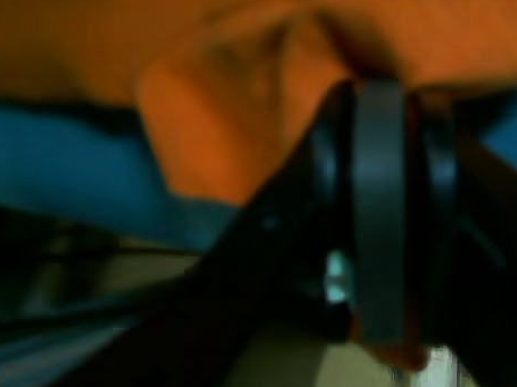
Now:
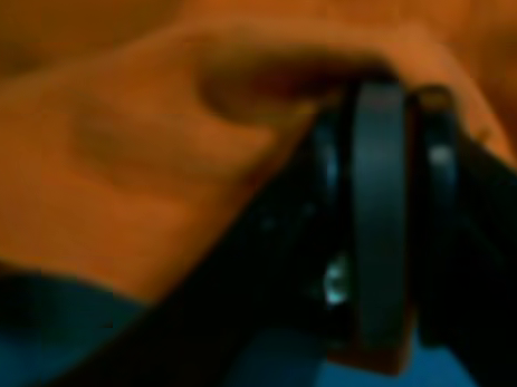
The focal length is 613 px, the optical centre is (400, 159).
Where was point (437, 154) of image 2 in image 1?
on the gripper
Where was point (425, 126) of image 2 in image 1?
on the gripper
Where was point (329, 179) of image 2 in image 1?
on the gripper
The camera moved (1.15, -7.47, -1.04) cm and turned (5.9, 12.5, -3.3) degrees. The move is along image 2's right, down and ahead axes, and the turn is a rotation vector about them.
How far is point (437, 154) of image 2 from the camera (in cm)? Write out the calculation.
In image 1: it moves with the camera, so can't triangulate
Estimated depth ≈ 9.3 cm
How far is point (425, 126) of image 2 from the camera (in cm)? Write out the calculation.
In image 1: it moves with the camera, so can't triangulate
Estimated depth ≈ 9.7 cm
